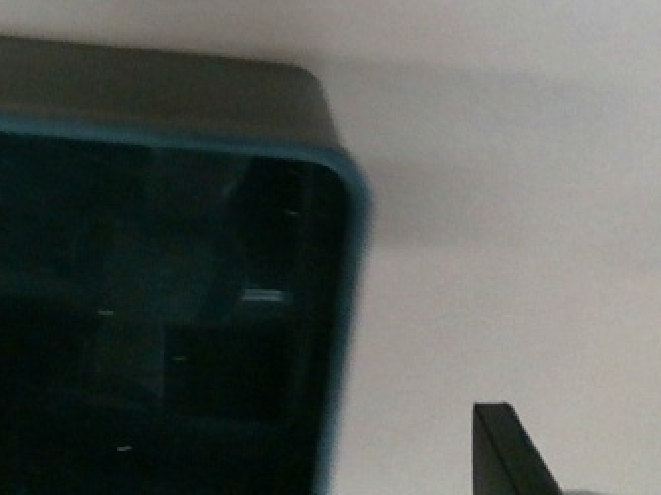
Q: Give the lateral move that would center the gripper on the box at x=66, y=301. A rough figure will do. Tell me briefly.
A: Maybe 72mm left.
Q: Along the approach direction, how far must the gripper still advance to reach the box? A rough figure will do. Tell me briefly.
A: 114mm.
